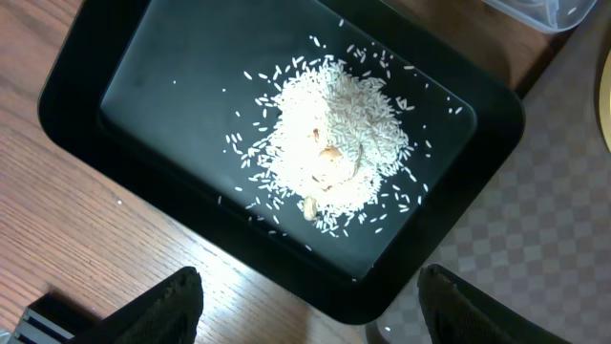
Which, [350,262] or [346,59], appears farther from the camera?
[350,262]

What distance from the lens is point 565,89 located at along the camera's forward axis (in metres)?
0.215

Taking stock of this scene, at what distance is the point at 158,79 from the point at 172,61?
18mm

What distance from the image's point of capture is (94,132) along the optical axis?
236 mm

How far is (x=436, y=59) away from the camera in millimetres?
199

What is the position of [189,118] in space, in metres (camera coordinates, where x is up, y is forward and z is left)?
(0.041, 0.235, 0.090)

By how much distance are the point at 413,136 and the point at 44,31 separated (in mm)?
289

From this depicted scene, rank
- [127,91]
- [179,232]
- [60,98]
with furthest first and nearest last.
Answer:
[179,232] > [127,91] > [60,98]

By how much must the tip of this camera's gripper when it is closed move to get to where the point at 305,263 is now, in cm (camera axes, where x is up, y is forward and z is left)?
(-3.9, 15.2, 0.1)

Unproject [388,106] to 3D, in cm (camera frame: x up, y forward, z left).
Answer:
(4.7, 22.3, -5.8)

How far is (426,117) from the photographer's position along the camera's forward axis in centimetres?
22.4

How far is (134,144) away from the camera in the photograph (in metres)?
0.242

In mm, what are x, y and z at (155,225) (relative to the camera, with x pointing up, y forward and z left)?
(-43, 255, 126)

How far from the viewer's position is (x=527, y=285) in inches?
9.53

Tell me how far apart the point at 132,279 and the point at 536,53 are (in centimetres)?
36.1

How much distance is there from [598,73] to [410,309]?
218 mm

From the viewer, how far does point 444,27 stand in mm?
215

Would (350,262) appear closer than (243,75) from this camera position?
No

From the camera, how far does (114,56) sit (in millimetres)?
226

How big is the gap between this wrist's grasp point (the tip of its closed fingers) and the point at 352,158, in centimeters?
13.5

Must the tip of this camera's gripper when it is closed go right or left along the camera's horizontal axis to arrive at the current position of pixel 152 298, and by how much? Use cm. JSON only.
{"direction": "left", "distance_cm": 3.6}

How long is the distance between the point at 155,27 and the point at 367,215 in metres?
0.211

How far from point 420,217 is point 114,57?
0.257 m

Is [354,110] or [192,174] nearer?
[354,110]

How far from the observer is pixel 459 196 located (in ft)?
0.684

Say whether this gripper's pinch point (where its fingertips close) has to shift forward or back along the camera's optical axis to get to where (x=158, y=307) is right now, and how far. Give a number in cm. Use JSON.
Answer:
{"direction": "back", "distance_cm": 2.1}

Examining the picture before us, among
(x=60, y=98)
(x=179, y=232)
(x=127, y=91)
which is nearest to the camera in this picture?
(x=60, y=98)
